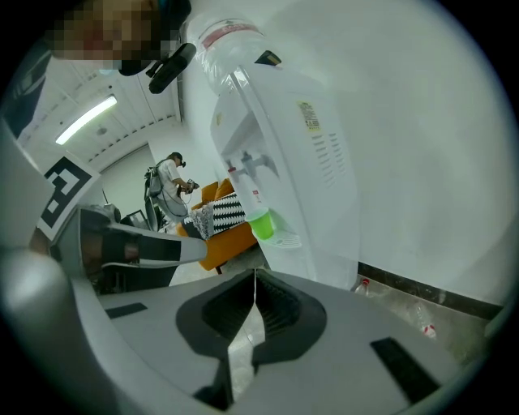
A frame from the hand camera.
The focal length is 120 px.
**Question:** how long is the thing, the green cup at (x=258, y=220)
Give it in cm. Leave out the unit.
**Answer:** 9.1

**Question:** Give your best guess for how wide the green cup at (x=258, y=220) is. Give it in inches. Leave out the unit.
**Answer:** 2.3

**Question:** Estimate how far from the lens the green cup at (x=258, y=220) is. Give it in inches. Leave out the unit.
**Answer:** 12.3

